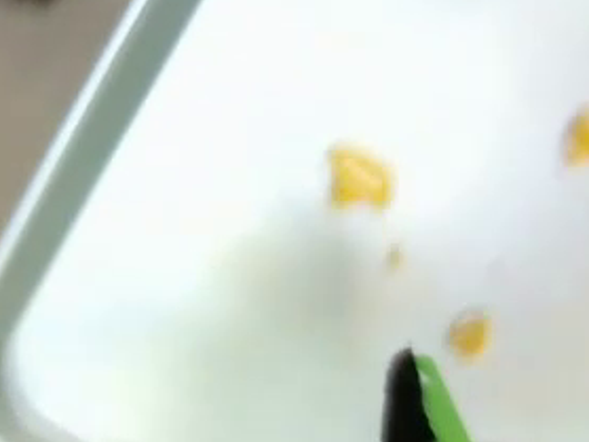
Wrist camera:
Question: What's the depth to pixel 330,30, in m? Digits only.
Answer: 0.234

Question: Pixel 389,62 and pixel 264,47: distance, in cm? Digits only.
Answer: 3.9

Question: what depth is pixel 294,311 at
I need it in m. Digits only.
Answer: 0.246

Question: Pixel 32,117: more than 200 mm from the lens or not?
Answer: Yes

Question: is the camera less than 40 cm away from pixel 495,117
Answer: Yes

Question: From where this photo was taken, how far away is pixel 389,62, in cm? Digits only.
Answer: 23.4

